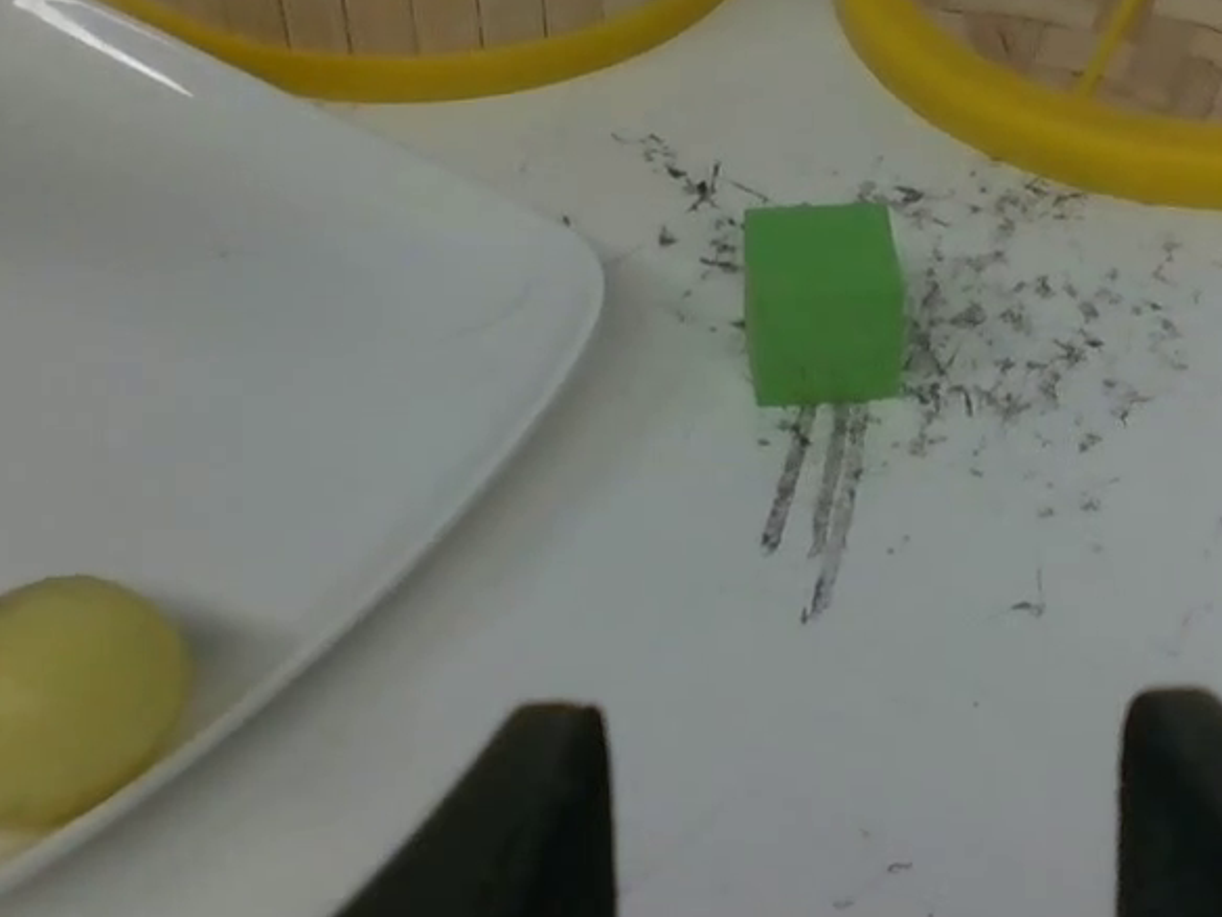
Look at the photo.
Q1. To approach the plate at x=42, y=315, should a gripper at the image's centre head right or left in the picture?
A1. left

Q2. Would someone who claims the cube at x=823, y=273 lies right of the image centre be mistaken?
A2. no

